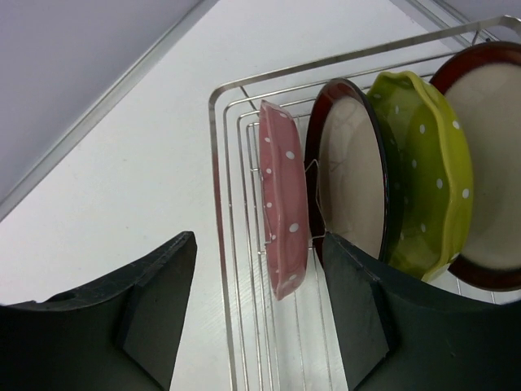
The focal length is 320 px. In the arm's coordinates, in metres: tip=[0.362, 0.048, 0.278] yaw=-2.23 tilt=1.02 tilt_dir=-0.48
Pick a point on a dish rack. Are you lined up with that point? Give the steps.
Dish rack: pixel (282, 344)
Going straight down, the gripper lands at: (297, 239)
Offset right in the image ≈ -0.055 m
Offset up in the image ≈ -0.131 m
Image right, in the arm's axes = (cos(yaw), sin(yaw)) = (cos(-2.23), sin(-2.23)) = (-0.612, -0.790)
Image up, in the arm's axes = (-sin(yaw), cos(yaw)) = (0.790, -0.612)
Move = offset right × image right + offset up × image up = -0.055 × (-0.612, -0.790) + (-0.131) × (0.790, -0.612) = (-0.070, 0.124) m
Target = tip + move = (0.362, 0.048) + (-0.070, 0.124) = (0.292, 0.172) m
Distance to move = √((-0.070)² + 0.124²) = 0.142 m
Lined up (within 0.02 m)? 0.142 ≥ 0.02, so no
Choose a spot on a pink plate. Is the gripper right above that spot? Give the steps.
Pink plate: pixel (286, 230)
Going straight down, the gripper lands at: (297, 239)
Offset right in the image ≈ -0.006 m
Offset up in the image ≈ 0.008 m
Image right, in the arm's axes = (cos(yaw), sin(yaw)) = (cos(-2.23), sin(-2.23)) = (-0.612, -0.790)
Image up, in the arm's axes = (-sin(yaw), cos(yaw)) = (0.790, -0.612)
Move = offset right × image right + offset up × image up = -0.006 × (-0.612, -0.790) + 0.008 × (0.790, -0.612) = (0.010, 0.000) m
Target = tip + move = (0.362, 0.048) + (0.010, 0.000) = (0.372, 0.048) m
Distance to move = √(0.010² + 0.000²) = 0.010 m
Lined up (within 0.02 m)? 0.010 < 0.02, so yes
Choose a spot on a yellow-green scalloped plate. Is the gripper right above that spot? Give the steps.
Yellow-green scalloped plate: pixel (418, 116)
Going straight down, the gripper lands at: (297, 239)
Offset right in the image ≈ 0.095 m
Offset up in the image ≈ 0.096 m
Image right, in the arm's axes = (cos(yaw), sin(yaw)) = (cos(-2.23), sin(-2.23)) = (-0.612, -0.790)
Image up, in the arm's axes = (-sin(yaw), cos(yaw)) = (0.790, -0.612)
Move = offset right × image right + offset up × image up = 0.095 × (-0.612, -0.790) + 0.096 × (0.790, -0.612) = (0.018, -0.134) m
Target = tip + move = (0.362, 0.048) + (0.018, -0.134) = (0.380, -0.086) m
Distance to move = √(0.018² + (-0.134)²) = 0.135 m
Lined up (within 0.02 m)? 0.135 ≥ 0.02, so no
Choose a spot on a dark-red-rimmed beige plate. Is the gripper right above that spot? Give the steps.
Dark-red-rimmed beige plate: pixel (480, 81)
Going straight down, the gripper lands at: (297, 239)
Offset right in the image ≈ 0.147 m
Offset up in the image ≈ 0.129 m
Image right, in the arm's axes = (cos(yaw), sin(yaw)) = (cos(-2.23), sin(-2.23)) = (-0.612, -0.790)
Image up, in the arm's axes = (-sin(yaw), cos(yaw)) = (0.790, -0.612)
Move = offset right × image right + offset up × image up = 0.147 × (-0.612, -0.790) + 0.129 × (0.790, -0.612) = (0.012, -0.195) m
Target = tip + move = (0.362, 0.048) + (0.012, -0.195) = (0.374, -0.147) m
Distance to move = √(0.012² + (-0.195)²) = 0.195 m
Lined up (within 0.02 m)? 0.195 ≥ 0.02, so no
